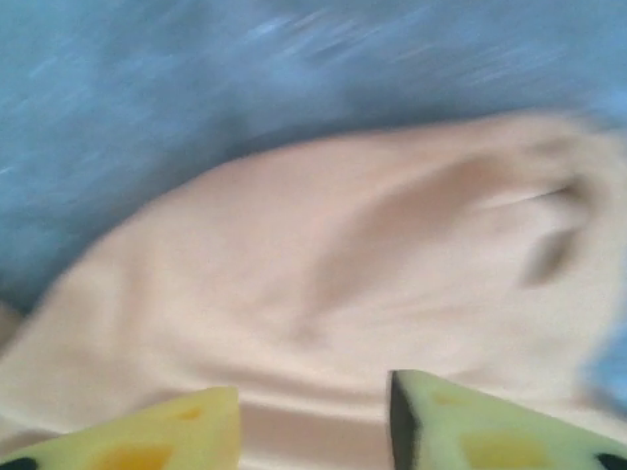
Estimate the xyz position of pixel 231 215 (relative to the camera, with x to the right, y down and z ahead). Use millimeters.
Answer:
(-23, -6, 144)

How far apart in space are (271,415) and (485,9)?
0.140 meters

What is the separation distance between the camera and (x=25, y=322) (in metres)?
0.139

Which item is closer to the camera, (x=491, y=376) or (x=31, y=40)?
(x=31, y=40)

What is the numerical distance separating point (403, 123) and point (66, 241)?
98 mm

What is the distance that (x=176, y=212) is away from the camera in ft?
0.457

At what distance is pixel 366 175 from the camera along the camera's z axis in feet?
0.498

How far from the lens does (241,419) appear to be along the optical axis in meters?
0.169

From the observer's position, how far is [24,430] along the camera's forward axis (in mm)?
149

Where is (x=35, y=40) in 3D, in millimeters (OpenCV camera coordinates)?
(-64, -45, 116)

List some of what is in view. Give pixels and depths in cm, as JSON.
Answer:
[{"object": "pale sleeve cloth", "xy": [353, 272], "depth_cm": 16.2}]

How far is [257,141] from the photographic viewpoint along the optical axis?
139 mm

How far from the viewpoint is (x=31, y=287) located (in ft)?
0.444

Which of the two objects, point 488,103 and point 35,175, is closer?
point 35,175

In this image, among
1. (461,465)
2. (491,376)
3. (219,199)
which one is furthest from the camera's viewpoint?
(491,376)

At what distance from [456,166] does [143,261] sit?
0.096 meters

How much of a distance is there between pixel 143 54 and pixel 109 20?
11 millimetres

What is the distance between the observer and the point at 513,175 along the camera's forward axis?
16.4cm
